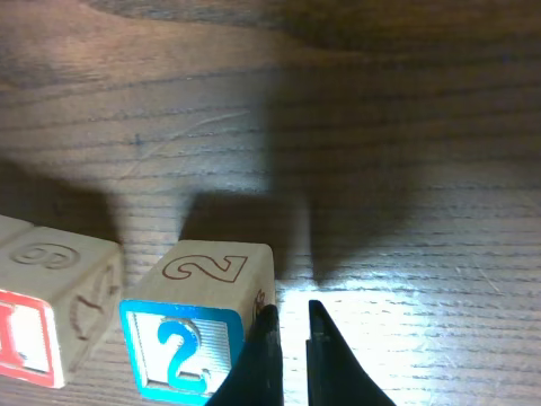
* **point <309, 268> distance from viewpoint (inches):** 4.1
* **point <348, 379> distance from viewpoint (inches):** 2.3
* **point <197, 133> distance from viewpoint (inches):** 3.8
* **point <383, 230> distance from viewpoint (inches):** 3.8
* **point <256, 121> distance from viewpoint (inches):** 3.6
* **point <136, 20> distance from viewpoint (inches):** 3.6
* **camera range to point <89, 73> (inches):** 3.9
